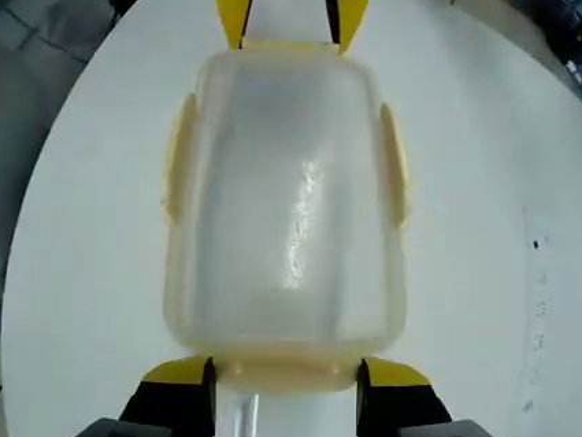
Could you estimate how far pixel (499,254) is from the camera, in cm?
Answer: 25.6cm
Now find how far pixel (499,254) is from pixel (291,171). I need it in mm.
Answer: 246mm
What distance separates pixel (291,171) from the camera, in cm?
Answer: 19.2cm
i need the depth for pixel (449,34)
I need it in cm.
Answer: 36.6cm
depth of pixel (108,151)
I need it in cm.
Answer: 22.6cm
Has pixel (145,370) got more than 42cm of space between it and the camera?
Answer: no
